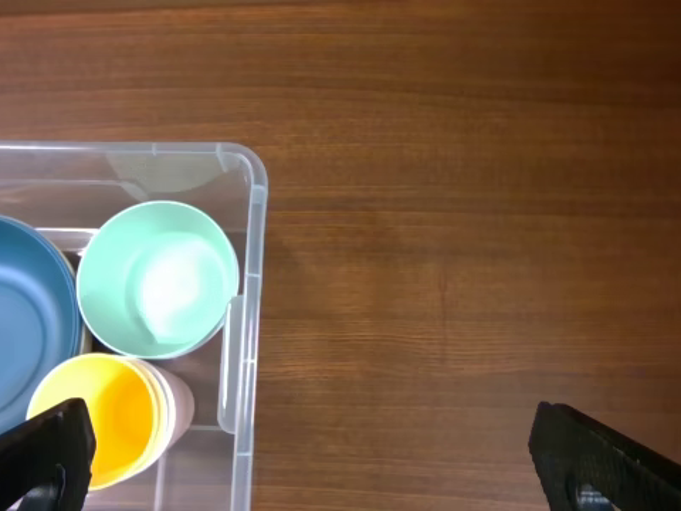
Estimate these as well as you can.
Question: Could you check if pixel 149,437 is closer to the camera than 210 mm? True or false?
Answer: False.

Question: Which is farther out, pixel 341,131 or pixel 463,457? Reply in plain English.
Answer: Pixel 341,131 is further away.

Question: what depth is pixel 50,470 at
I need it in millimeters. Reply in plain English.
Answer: Pixel 50,470 sits about 77 mm away.

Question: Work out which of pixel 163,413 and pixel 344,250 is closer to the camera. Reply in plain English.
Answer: Pixel 163,413.

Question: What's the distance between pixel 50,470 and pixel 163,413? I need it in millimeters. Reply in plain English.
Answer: 210 mm

